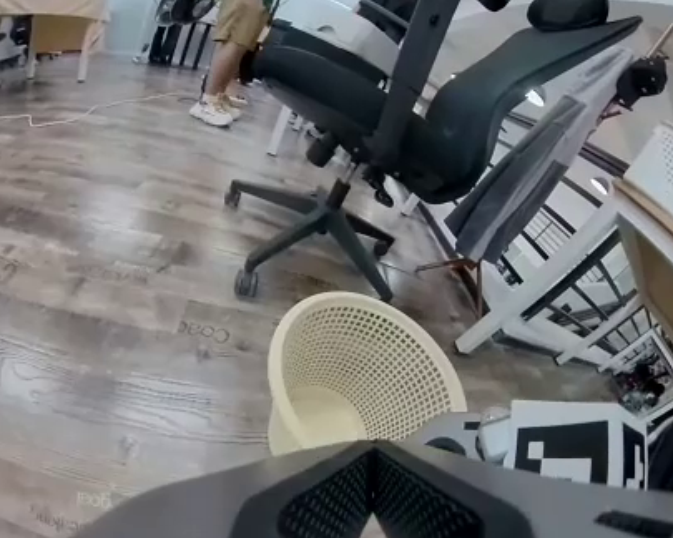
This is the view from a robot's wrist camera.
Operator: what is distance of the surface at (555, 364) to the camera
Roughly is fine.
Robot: Maybe 115 centimetres.
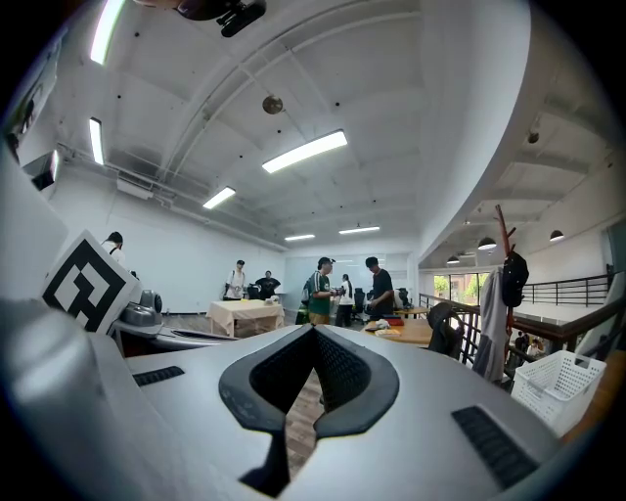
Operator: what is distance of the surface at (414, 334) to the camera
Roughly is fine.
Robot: Maybe 123 centimetres.
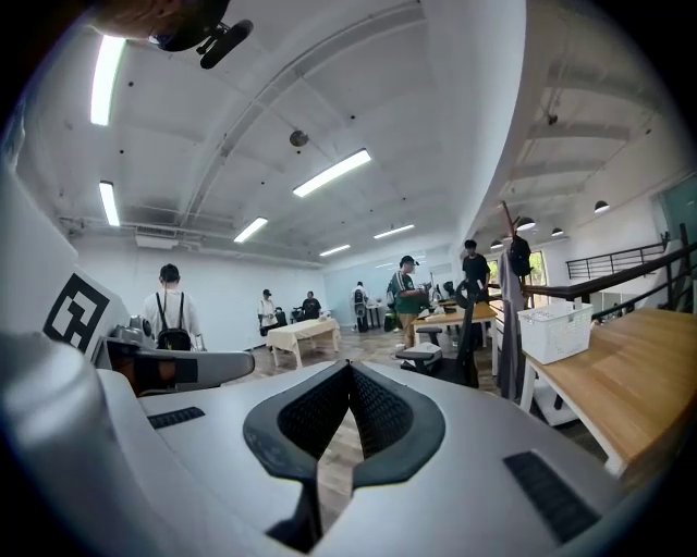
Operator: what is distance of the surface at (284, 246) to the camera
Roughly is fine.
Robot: Maybe 484 centimetres.
